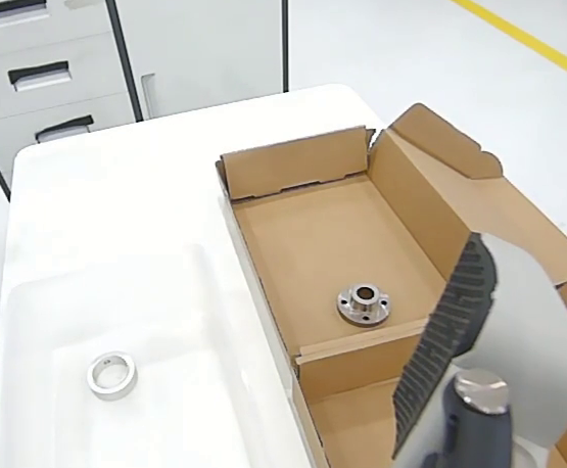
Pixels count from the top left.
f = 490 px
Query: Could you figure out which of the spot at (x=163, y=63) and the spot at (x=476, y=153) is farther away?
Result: spot at (x=163, y=63)
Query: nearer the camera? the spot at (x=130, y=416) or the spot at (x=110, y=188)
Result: spot at (x=130, y=416)
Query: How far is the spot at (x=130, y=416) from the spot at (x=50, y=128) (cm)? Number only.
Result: 86.1
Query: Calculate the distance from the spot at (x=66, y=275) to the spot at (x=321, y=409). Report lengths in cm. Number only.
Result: 34.6
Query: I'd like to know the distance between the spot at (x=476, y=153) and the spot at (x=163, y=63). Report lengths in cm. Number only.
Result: 68.0
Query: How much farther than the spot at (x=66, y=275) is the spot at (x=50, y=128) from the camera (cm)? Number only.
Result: 50.9
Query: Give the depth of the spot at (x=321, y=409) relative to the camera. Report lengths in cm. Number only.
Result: 46.1
